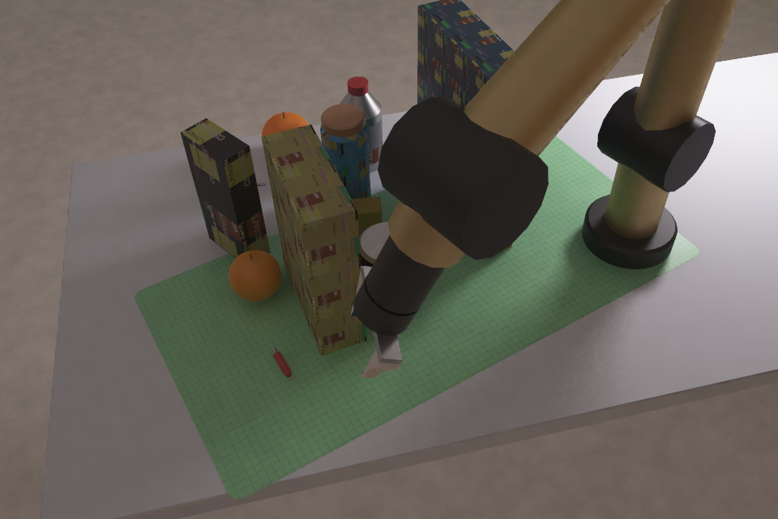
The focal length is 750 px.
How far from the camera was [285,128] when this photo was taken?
1116 mm

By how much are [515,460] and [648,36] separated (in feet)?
6.07

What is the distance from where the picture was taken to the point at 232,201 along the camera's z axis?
925 millimetres

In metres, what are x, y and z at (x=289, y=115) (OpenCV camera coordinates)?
(-0.150, -0.217, 1.133)

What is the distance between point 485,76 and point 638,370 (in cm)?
38.5

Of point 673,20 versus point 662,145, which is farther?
point 662,145

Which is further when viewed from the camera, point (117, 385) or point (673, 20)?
point (117, 385)

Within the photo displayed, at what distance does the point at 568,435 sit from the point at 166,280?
1.00m

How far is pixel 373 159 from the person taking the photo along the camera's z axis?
3.704 feet

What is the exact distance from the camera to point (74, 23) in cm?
293.2

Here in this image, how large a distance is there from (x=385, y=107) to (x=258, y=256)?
1639mm

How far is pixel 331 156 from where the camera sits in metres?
1.01

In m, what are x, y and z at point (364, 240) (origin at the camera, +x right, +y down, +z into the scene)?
(-0.029, -0.023, 0.887)

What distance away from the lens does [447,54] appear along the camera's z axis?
0.90 metres

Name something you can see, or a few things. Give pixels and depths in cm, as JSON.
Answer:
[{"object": "plug", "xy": [281, 362], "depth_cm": 88.9}, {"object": "jar", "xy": [348, 147], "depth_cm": 98.9}]

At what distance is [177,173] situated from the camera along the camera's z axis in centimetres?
115.5

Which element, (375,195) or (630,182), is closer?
(630,182)

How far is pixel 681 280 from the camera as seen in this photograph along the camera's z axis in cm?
97.9
